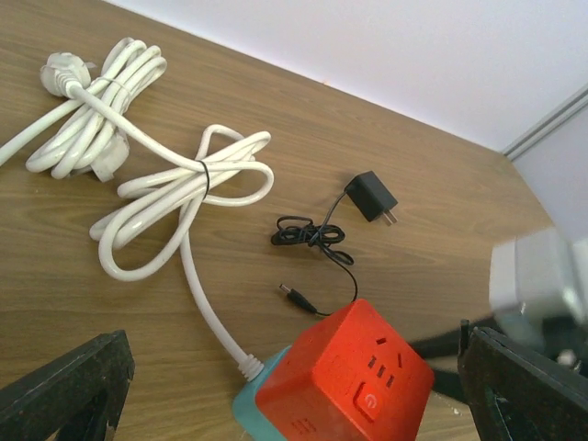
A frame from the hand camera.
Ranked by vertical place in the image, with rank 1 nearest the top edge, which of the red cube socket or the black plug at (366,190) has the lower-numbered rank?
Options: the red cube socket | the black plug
the black plug
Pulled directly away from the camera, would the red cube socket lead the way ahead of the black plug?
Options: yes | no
no
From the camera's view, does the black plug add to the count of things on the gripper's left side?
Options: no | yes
no
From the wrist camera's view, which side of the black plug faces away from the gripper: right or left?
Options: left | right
right
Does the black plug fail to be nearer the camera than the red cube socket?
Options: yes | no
yes
